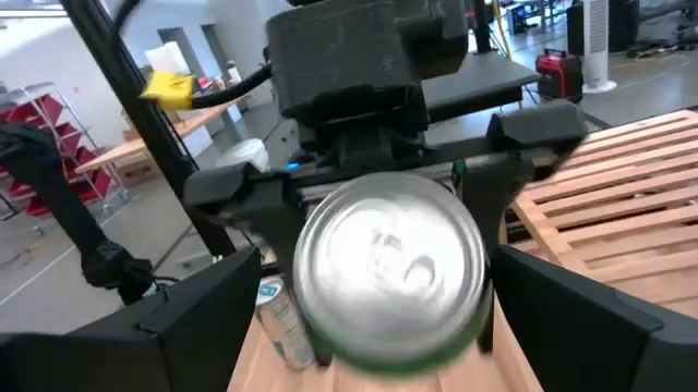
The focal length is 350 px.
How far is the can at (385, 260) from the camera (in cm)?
9.8
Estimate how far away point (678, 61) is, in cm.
307.0
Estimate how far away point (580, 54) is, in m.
3.224
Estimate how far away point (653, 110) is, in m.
2.489
